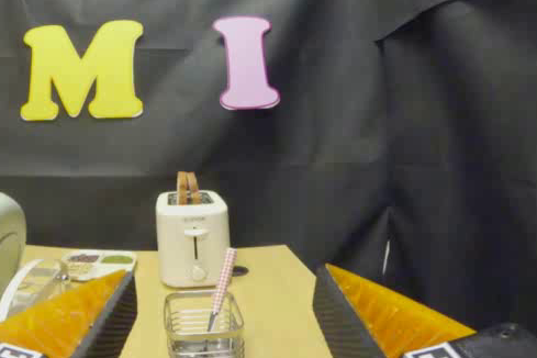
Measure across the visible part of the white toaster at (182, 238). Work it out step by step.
Actual size ≈ 11.9 cm
Edges: (157, 240), (228, 236)
Apparent size = √((228 - 157)² + (240 - 236)²) = 71 px
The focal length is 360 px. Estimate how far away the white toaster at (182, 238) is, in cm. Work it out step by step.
Distance = focal length · actual size / apparent size = 360 · 11.9 / 71 = 60.3 cm
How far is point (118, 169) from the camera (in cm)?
89.9
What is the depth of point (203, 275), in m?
0.547
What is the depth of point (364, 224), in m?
0.963
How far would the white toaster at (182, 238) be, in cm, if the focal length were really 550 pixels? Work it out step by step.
Distance = focal length · actual size / apparent size = 550 · 11.9 / 71 = 92.2 cm
